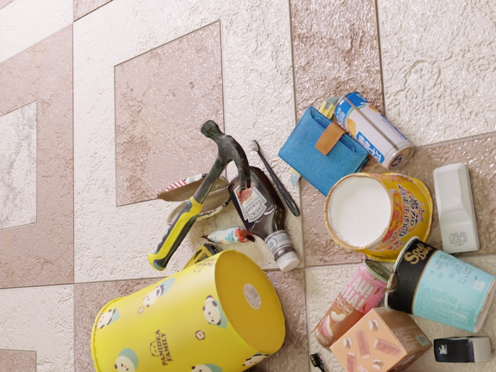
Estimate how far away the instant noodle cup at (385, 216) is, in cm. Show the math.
Edge pixels: (324, 217), (432, 216)
Physical size parallel to the image plane ≈ 15.8 cm
Apparent size = √((432 − 324)² + (217 − 216)²) = 108 px
Focal length ≈ 550 px
Distance = focal length × physical size / apparent size = 550 × 15.8 / 108 = 80.5 cm
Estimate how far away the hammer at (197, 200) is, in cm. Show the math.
Edge pixels: (216, 123), (156, 269)
Physical size parallel to the image plane ≈ 28.9 cm
Apparent size = √((216 − 156)² + (269 − 123)²) = 158 px
Distance = focal length × physical size / apparent size = 550 × 28.9 / 158 = 100.6 cm
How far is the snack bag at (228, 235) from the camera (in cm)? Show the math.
Edge pixels: (202, 237), (250, 233)
Physical size parallel to the image plane ≈ 8.8 cm
Apparent size = √((250 − 202)² + (237 − 233)²) = 48 px
Distance = focal length × physical size / apparent size = 550 × 8.8 / 48 = 100.8 cm
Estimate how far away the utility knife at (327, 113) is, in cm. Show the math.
Edge pixels: (332, 96), (293, 186)
Physical size parallel to the image plane ≈ 16.6 cm
Apparent size = √((332 − 293)² + (186 − 96)²) = 98 px
Distance = focal length × physical size / apparent size = 550 × 16.6 / 98 = 93.2 cm
